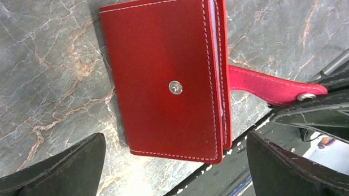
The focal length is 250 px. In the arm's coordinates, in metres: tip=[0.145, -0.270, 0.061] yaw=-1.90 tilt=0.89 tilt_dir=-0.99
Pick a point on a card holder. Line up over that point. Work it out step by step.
Card holder: pixel (166, 79)
Where the gripper would land: (151, 128)
Error right in the image ≈ 0.003 m
Error up in the image ≈ 0.035 m
Image right, in the arm's axes = (cos(yaw), sin(yaw)) = (cos(-1.90), sin(-1.90)) = (-0.323, -0.946)
Image up, in the arm's axes = (-sin(yaw), cos(yaw)) = (0.946, -0.323)
Move = error right · image right + error up · image up = 0.003 · (-0.323, -0.946) + 0.035 · (0.946, -0.323) = (0.032, -0.014) m
Goal = tip + move = (0.145, -0.270) + (0.032, -0.014) = (0.177, -0.284) m
Distance to move = √(0.032² + (-0.014)²) = 0.035 m
Lined up before moving (within 0.02 m)? 0.035 ≥ 0.02, so no
